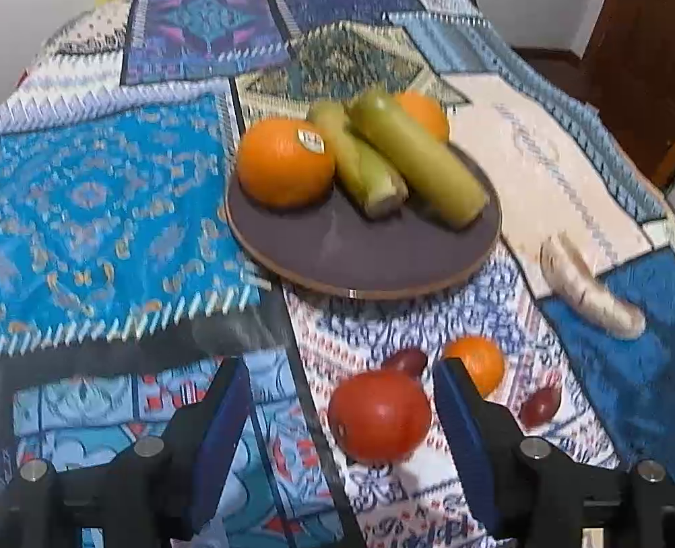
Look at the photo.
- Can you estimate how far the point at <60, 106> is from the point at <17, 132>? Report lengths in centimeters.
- 5.6cm.
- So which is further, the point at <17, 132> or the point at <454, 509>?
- The point at <17, 132>.
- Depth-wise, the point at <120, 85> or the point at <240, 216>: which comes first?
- The point at <240, 216>.
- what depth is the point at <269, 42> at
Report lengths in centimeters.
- 45.1cm.
